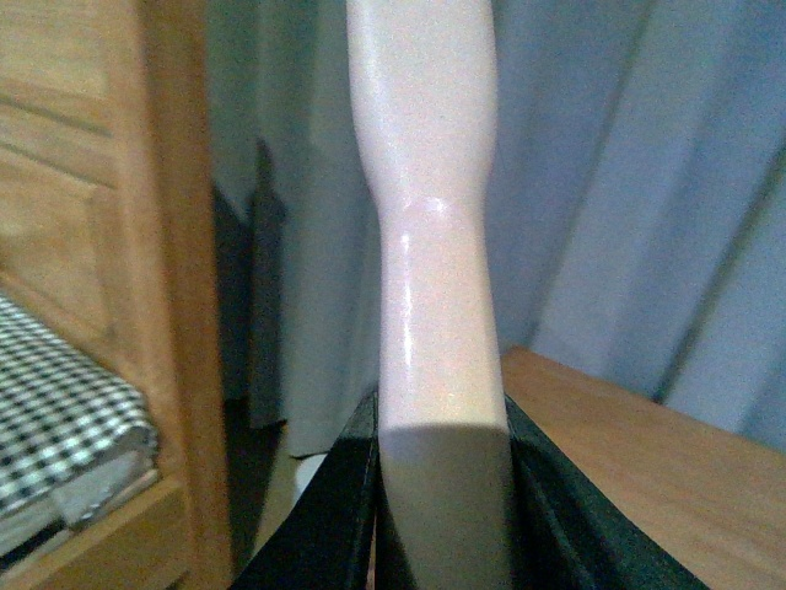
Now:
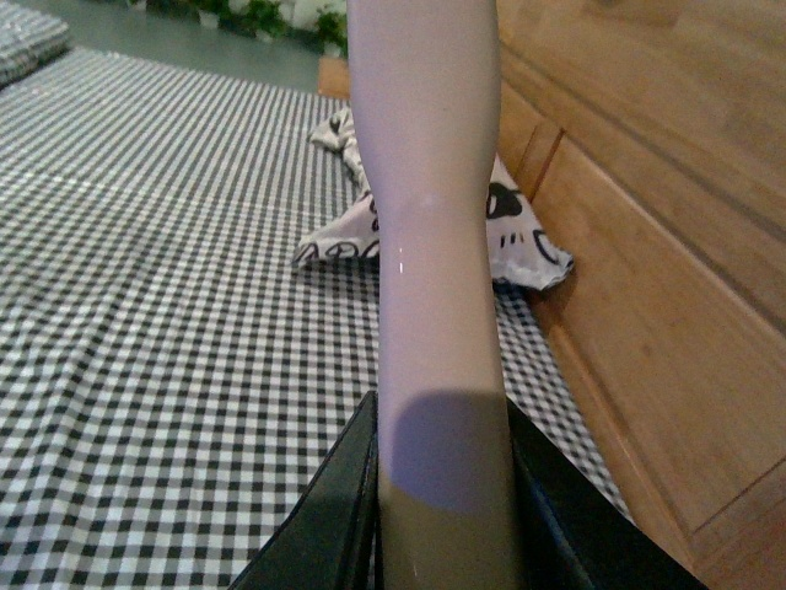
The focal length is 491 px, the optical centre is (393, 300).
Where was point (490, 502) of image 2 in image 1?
on the gripper
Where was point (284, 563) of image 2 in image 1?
on the gripper
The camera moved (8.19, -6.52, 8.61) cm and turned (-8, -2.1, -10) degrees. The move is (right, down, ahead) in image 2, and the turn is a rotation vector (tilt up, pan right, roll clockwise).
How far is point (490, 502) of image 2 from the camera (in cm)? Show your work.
Match in image 1: it moves with the camera, so can't triangulate
Depth: about 7.7 cm
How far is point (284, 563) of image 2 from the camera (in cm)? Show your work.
Match in image 1: it moves with the camera, so can't triangulate
Depth: about 5.9 cm
